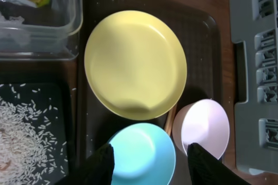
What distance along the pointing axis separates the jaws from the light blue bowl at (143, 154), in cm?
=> 14.6 centimetres forward.
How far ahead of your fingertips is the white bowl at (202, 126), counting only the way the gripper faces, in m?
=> Approximately 0.220 metres.
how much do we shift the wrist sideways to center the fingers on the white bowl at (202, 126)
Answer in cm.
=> It's 11.3 centimetres to the right.
